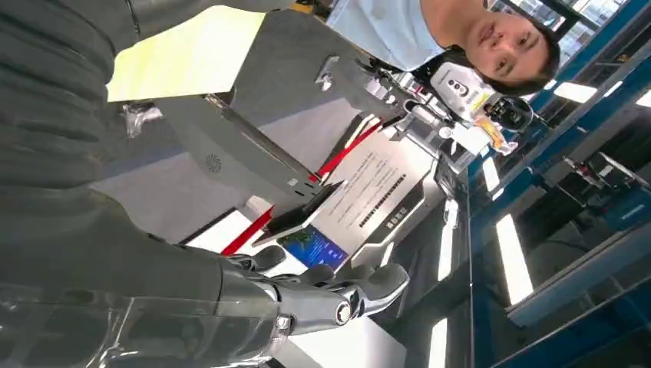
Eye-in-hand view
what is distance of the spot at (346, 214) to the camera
20.2 feet
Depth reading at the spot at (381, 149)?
20.1 feet
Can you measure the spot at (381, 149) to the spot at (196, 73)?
18.6 feet
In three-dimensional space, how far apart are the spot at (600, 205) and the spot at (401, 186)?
14.1 feet
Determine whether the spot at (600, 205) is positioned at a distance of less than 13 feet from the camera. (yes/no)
Yes
